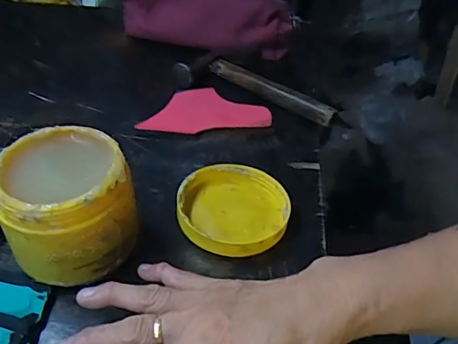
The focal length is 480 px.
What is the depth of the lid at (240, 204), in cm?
40.4
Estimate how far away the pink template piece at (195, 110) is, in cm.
53.7
